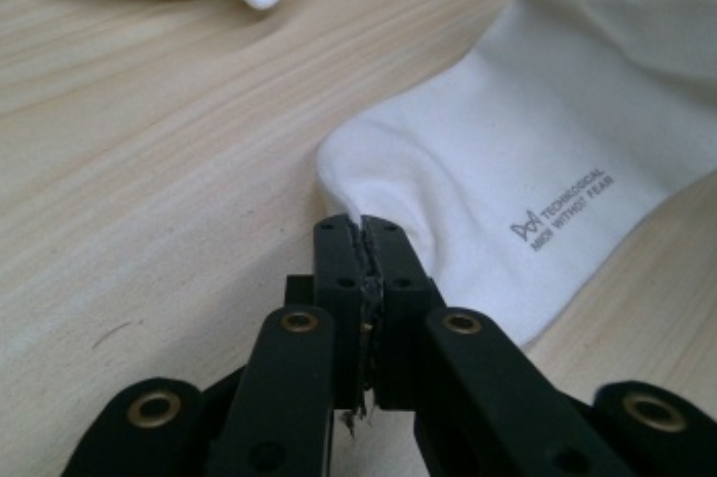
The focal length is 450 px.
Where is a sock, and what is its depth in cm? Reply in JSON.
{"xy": [521, 158], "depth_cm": 14.5}
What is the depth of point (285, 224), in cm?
12.4
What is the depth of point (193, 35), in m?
0.151
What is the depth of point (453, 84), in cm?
15.6
